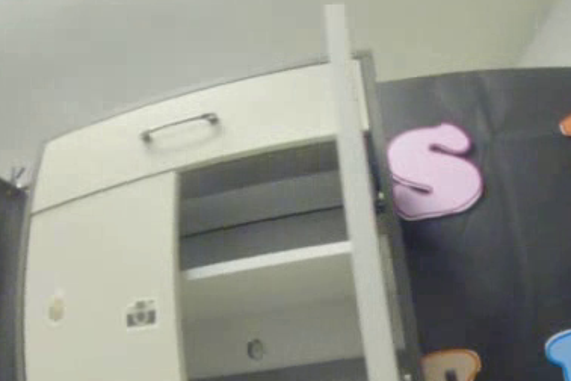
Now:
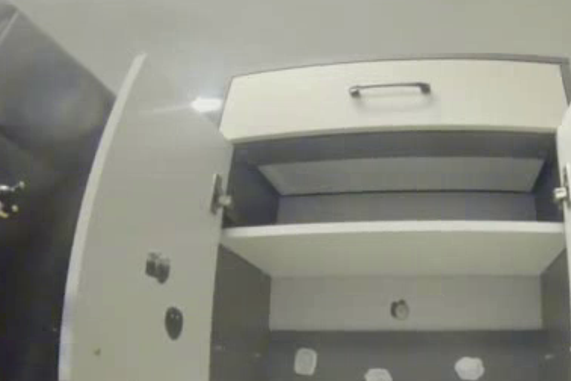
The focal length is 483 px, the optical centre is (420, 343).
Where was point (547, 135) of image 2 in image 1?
[331, 142]
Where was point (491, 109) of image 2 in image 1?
[278, 126]
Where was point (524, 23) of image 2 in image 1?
[403, 20]
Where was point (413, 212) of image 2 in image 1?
[250, 244]
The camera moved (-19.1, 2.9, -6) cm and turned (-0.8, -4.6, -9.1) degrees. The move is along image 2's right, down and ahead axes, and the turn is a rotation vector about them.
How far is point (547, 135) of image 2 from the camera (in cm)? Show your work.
Match in image 1: (331, 142)
Lens distortion: too large to triangulate
Depth: about 63.6 cm
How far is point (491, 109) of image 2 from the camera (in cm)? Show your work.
Match in image 1: (278, 126)
Lens distortion: too large to triangulate
Depth: about 62.7 cm
